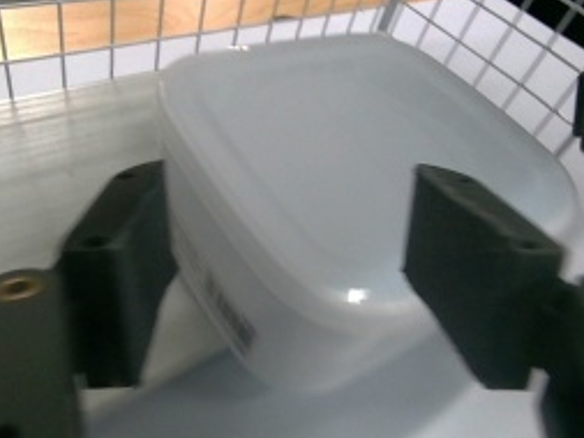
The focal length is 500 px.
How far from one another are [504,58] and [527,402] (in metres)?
0.34

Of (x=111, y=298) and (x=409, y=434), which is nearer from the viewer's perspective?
(x=111, y=298)

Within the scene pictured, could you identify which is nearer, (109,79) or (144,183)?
(144,183)

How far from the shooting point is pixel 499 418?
0.20 metres

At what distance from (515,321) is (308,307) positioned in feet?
0.19

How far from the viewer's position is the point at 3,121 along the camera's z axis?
215 mm

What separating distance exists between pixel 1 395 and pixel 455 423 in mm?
181

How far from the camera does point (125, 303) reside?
0.259 ft

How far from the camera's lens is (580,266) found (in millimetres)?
280

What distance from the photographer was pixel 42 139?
0.21m

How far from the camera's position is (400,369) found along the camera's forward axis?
20.6 centimetres

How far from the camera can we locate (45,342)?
2.45 inches

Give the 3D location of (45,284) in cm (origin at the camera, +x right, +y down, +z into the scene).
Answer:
(-3.7, 1.0, 7.3)

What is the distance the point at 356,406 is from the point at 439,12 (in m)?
0.43

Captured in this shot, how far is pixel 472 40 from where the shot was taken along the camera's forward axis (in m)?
0.47

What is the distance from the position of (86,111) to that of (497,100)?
0.30 metres

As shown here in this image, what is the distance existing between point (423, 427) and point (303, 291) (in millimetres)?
97

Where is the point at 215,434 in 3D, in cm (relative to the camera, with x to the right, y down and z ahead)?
(-2.6, 7.3, 16.8)

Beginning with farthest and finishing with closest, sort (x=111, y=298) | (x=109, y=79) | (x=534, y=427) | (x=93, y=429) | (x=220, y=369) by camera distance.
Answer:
(x=109, y=79)
(x=534, y=427)
(x=220, y=369)
(x=93, y=429)
(x=111, y=298)

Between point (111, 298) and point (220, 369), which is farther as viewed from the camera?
point (220, 369)

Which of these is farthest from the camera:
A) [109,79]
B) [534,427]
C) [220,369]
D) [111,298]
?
[109,79]

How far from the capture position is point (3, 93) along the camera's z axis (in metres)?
0.23

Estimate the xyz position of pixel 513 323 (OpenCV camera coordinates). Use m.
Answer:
(0.035, 0.017, 0.082)
